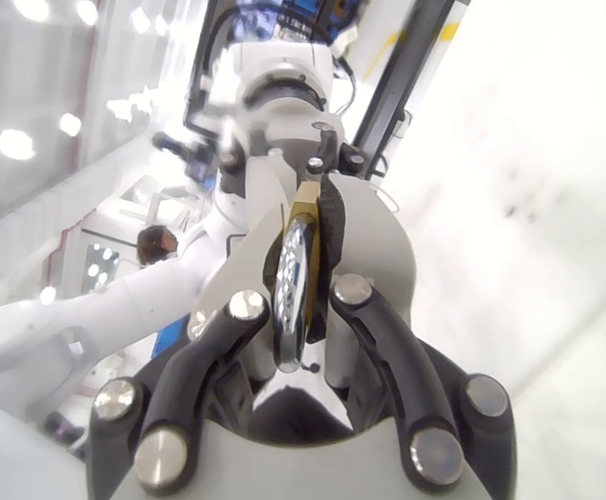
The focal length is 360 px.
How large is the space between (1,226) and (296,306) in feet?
18.105

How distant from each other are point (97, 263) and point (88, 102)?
2.436 m

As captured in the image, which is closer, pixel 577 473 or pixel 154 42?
pixel 577 473

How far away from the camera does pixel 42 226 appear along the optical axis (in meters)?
4.817

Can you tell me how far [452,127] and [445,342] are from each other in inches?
10.05

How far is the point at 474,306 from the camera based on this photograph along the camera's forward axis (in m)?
0.320

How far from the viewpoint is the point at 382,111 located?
1.587 metres

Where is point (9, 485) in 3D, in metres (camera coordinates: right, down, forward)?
(-0.225, 0.181, 0.283)

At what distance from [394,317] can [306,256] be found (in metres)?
0.029

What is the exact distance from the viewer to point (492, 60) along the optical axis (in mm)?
387

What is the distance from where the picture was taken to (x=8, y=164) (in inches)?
164.37

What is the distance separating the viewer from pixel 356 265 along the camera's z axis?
104 mm

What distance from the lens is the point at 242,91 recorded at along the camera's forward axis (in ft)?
0.863

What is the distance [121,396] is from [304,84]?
248mm

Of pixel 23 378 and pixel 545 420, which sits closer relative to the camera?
pixel 545 420

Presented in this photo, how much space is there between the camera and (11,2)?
3356 mm

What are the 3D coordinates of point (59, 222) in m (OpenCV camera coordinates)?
(-3.444, -0.375, 5.090)

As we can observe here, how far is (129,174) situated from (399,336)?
259.19 inches

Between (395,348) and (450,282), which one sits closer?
(395,348)

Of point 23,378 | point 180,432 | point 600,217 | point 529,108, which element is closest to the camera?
point 180,432

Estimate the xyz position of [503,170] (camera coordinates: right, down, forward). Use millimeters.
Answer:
(183, -72, 327)

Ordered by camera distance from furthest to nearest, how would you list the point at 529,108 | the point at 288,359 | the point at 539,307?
the point at 529,108, the point at 539,307, the point at 288,359

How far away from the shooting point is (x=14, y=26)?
3.497 metres
